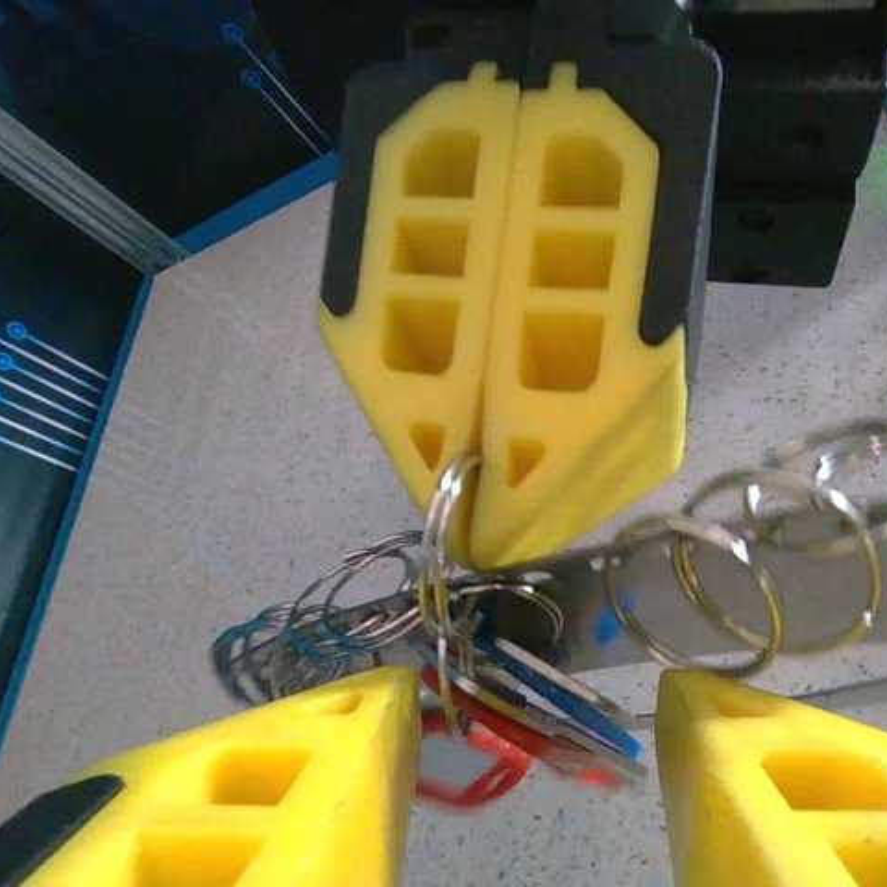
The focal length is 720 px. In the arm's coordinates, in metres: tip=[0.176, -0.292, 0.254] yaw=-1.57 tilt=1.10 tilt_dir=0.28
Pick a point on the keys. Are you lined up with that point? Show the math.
Keys: pixel (536, 699)
Going straight down, the gripper lands at: (578, 723)
Error right in the image ≈ -0.006 m
Error up in the image ≈ 0.003 m
Image right, in the arm's axes = (cos(yaw), sin(yaw)) = (cos(-1.57), sin(-1.57)) = (0.001, -1.000)
Image up, in the arm's axes = (-sin(yaw), cos(yaw)) = (1.000, 0.001)
Move = error right · image right + error up · image up = -0.006 · (0.001, -1.000) + 0.003 · (1.000, 0.001) = (0.003, 0.006) m
New position = tip + move = (0.176, -0.292) + (0.003, 0.006) = (0.179, -0.286) m
Length of the move = √(0.003² + 0.006²) = 0.007 m
Lined up (within 0.02 m)? 0.007 < 0.02, so yes
